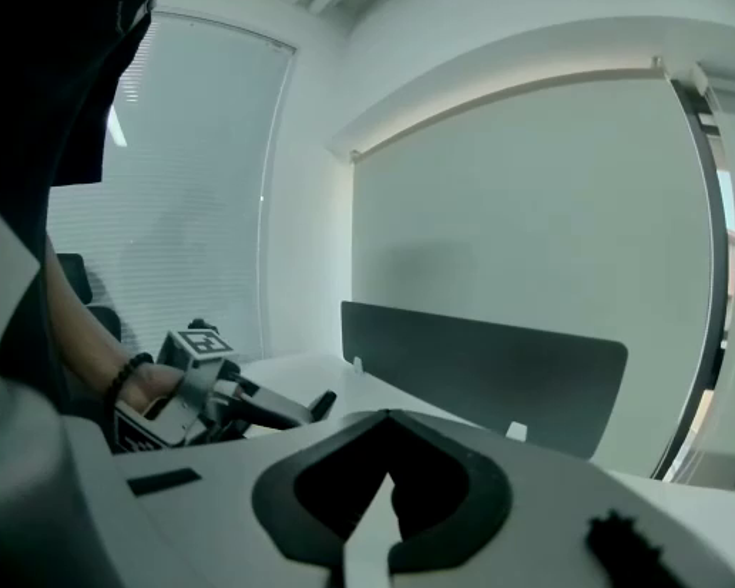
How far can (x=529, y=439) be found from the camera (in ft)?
0.996

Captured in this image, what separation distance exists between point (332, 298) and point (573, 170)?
1012 millimetres

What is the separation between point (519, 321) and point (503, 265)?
6.24 inches

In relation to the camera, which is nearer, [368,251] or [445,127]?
[445,127]

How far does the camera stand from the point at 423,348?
1.669ft

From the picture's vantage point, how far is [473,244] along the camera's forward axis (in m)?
0.586

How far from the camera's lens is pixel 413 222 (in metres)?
0.751

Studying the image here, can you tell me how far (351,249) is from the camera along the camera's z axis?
105.7cm

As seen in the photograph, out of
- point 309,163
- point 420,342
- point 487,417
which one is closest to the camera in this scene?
point 487,417

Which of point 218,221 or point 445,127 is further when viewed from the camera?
point 218,221

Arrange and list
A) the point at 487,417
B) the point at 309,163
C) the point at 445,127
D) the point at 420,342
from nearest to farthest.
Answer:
the point at 487,417 < the point at 420,342 < the point at 445,127 < the point at 309,163

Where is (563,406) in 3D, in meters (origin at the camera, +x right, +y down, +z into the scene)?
(0.340, 0.198, 0.260)

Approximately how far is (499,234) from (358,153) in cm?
83.6

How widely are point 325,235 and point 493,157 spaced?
2.472 ft

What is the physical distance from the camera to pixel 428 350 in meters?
0.499

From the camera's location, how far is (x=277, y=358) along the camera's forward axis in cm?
86.8

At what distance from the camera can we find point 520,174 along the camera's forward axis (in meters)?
0.462

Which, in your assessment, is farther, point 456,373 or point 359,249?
point 359,249

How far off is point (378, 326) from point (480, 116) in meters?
0.758

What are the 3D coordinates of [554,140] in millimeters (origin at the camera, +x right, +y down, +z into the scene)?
(481, -419, 376)

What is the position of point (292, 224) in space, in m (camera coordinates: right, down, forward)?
(-0.330, -0.305, 0.909)

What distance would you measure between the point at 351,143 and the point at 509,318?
102.1 cm

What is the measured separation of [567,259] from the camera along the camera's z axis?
39.3 centimetres
